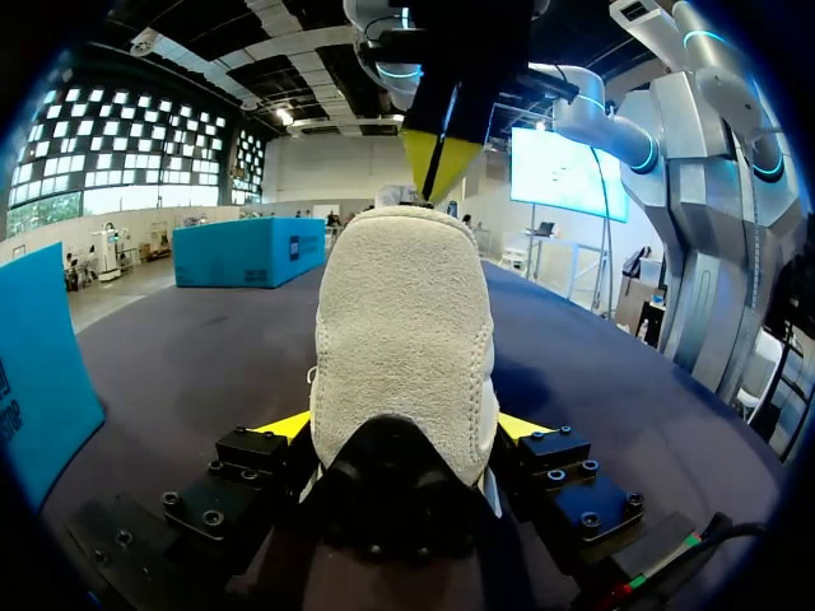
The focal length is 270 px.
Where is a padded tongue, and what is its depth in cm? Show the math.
Location: (403, 312)
Endpoints: (315, 335), (492, 349)
Apparent span = √((492 - 315)² + (349 - 335)²) = 178 px
Physical span ≈ 6.0 cm
Distance = focal length × physical span / apparent span = 270 × 6.0 / 178 = 9.1 cm
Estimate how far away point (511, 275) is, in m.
0.80
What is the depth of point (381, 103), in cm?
507.1
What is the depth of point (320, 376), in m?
0.09
